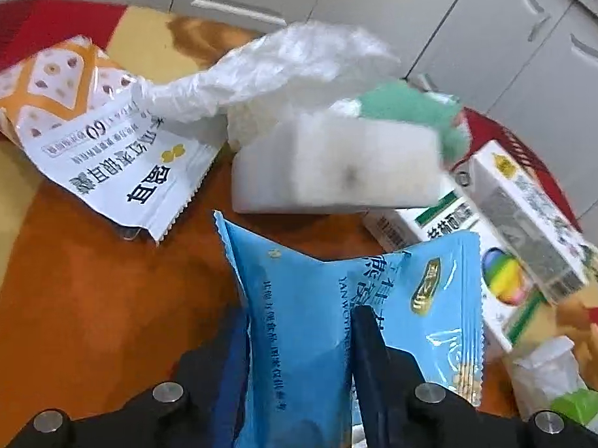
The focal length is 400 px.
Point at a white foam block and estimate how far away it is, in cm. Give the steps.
Location: (342, 174)
Edges: (339, 112), (339, 213)
Size in pixels = 213 - 112 = 101 px
Physical size ≈ 3.1 cm
Depth = focal length * physical size / size in pixels = 400 * 3.1 / 101 = 12.3 cm
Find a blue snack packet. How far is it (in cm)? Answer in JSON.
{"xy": [300, 340], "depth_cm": 10.9}
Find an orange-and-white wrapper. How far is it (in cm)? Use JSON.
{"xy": [93, 128], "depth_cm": 16.4}
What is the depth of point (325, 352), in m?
0.107
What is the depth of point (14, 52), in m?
0.199
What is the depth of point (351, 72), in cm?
12.7
